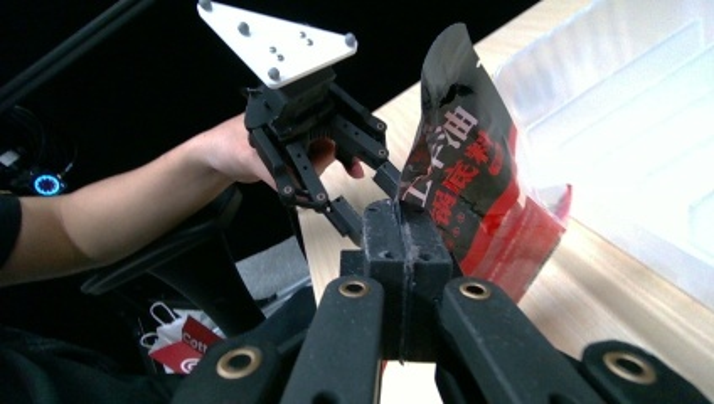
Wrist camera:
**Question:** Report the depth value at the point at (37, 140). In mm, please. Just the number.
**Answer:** 1018

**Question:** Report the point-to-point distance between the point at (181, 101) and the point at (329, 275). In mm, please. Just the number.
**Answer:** 943

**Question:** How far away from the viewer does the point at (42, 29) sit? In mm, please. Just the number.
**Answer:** 877

